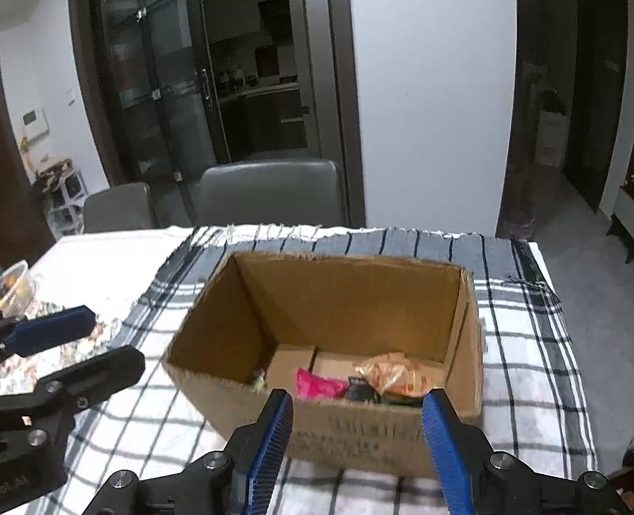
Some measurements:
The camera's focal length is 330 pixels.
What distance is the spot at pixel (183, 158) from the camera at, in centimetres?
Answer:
I'd estimate 169.7 cm.
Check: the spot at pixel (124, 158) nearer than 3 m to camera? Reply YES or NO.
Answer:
YES
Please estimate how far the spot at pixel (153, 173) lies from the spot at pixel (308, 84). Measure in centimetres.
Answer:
104.4 cm
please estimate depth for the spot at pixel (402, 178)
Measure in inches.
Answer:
I'd say 52.4 in.
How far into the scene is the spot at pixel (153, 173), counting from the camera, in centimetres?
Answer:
Close to 180.7 cm.
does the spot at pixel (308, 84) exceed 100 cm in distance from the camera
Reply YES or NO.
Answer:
YES
